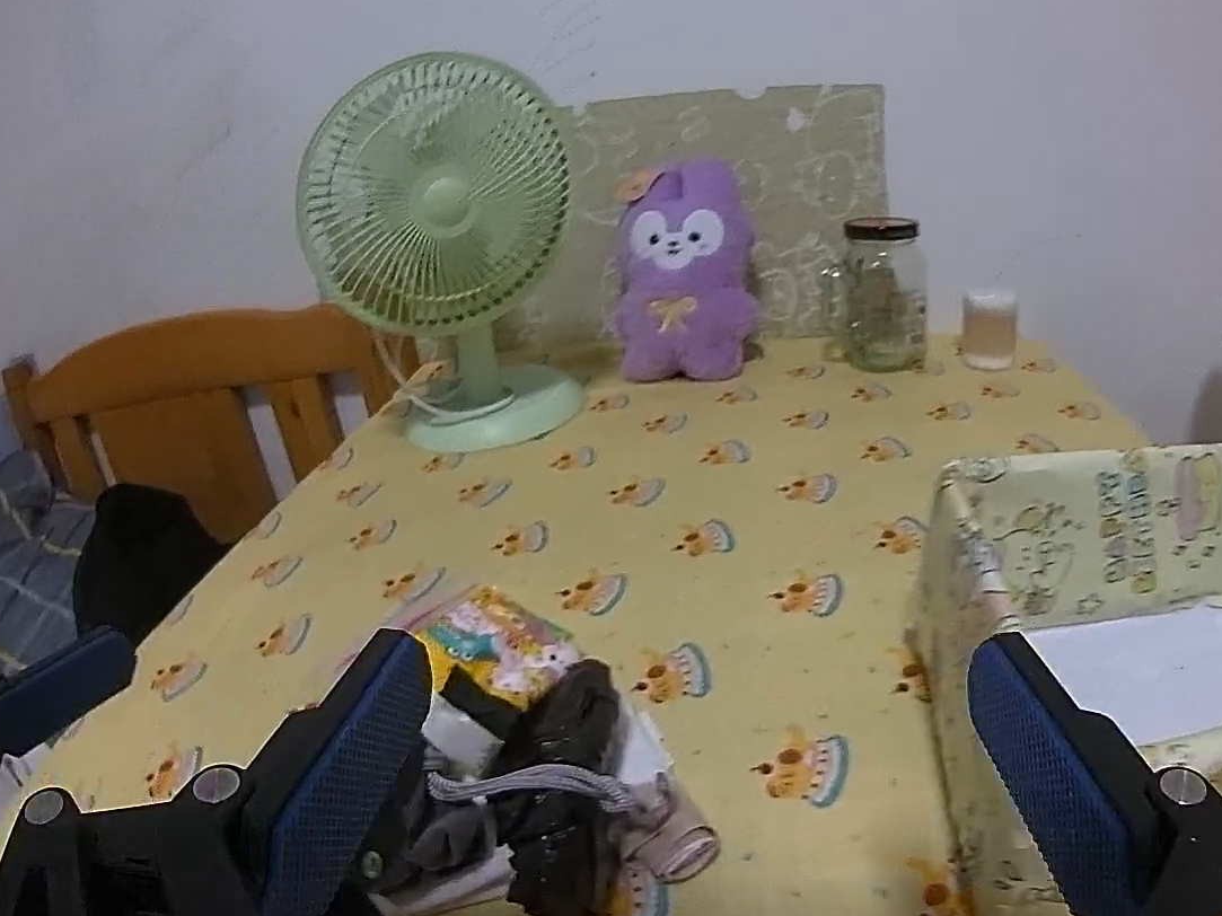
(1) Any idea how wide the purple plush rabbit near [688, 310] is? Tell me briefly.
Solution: About 0.12 m across.
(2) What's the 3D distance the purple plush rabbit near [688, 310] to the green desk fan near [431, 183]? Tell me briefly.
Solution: Close to 0.28 m.
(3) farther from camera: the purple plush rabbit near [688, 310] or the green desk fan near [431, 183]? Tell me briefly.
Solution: The purple plush rabbit is further away.
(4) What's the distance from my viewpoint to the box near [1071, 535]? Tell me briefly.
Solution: Close to 0.26 m.
